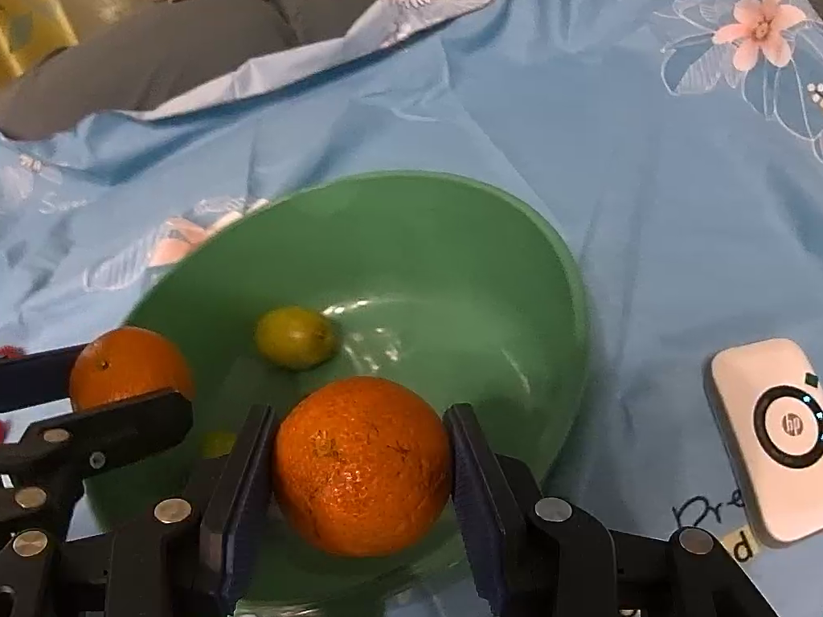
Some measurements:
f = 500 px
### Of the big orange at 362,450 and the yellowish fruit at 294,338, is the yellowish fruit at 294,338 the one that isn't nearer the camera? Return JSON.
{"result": "yes"}

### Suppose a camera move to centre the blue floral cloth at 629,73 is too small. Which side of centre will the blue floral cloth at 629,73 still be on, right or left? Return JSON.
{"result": "right"}

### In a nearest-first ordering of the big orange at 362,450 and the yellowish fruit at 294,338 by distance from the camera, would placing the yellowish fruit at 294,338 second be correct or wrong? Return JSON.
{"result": "correct"}

